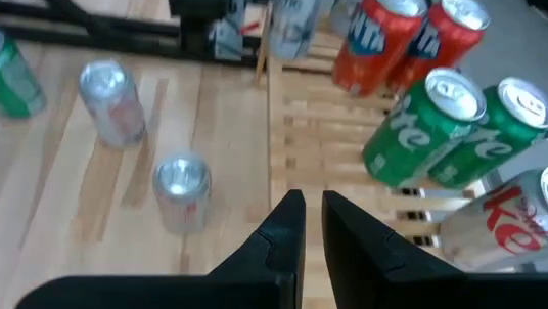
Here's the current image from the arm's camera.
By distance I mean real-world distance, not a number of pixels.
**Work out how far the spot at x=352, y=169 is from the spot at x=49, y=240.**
0.380 m

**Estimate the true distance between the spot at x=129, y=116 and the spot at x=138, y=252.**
0.177 m

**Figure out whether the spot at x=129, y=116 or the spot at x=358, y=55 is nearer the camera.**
The spot at x=358, y=55

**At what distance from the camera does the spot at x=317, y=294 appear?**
0.286 m

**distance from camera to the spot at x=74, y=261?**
0.417 m

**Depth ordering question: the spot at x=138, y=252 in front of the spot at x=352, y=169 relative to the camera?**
No

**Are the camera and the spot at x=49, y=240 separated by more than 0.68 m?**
No

